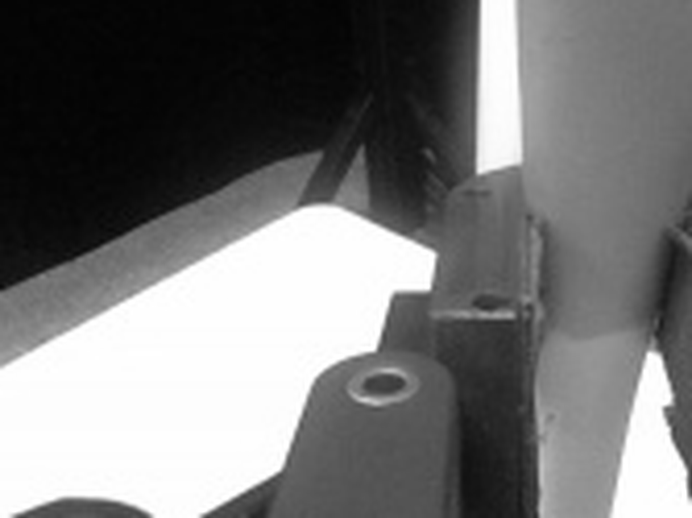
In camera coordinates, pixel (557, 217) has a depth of 3.4 in.
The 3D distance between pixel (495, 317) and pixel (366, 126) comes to 59.7 in.
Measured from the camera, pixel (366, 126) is 61.9 in away.
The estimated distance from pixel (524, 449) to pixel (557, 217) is 0.9 in.
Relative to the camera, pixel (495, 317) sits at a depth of 2.9 in.
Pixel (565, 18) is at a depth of 2.8 in.
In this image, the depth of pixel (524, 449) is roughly 3.1 in.
